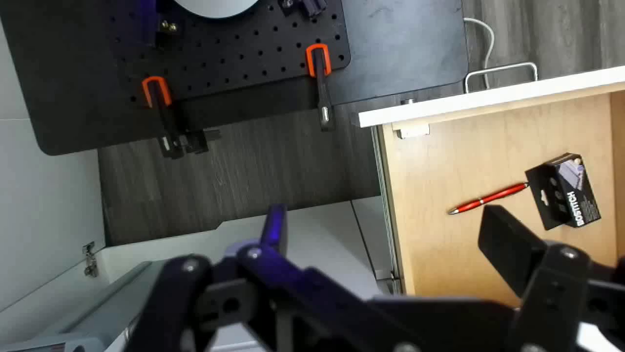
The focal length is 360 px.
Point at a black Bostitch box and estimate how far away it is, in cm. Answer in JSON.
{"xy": [567, 193], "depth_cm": 54.5}
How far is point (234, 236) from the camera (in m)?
1.054
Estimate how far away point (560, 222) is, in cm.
58.5
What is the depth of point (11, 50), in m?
0.498
